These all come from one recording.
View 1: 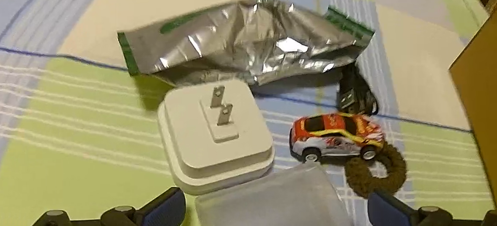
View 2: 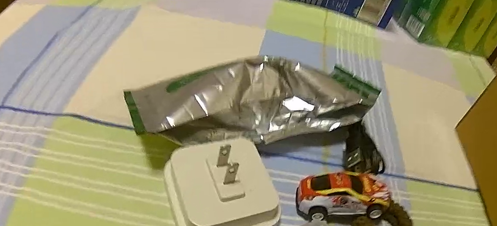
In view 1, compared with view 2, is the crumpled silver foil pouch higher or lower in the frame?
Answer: higher
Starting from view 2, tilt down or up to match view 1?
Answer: down
